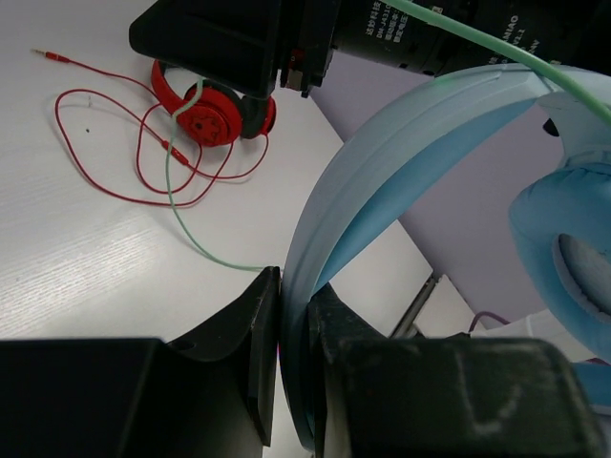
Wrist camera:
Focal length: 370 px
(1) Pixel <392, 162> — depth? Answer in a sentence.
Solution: That's 10.1 centimetres.
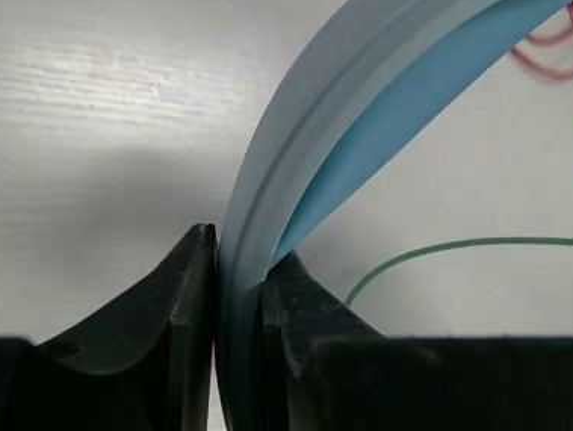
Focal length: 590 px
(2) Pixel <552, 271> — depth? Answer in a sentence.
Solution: That's 38.8 centimetres.
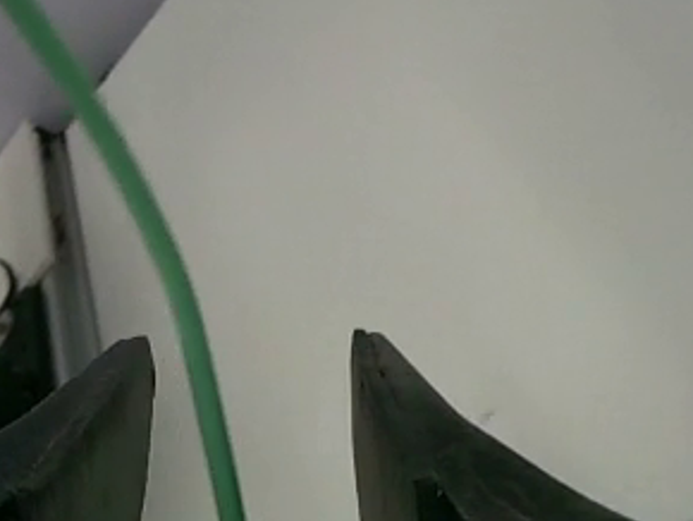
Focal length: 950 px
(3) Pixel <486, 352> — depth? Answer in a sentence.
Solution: That's 33.8 centimetres.
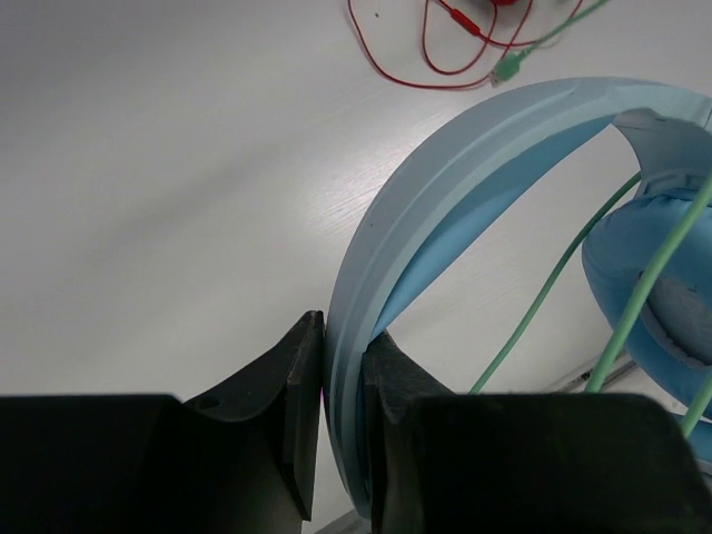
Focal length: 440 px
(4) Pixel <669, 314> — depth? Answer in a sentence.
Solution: That's 17.8 centimetres.
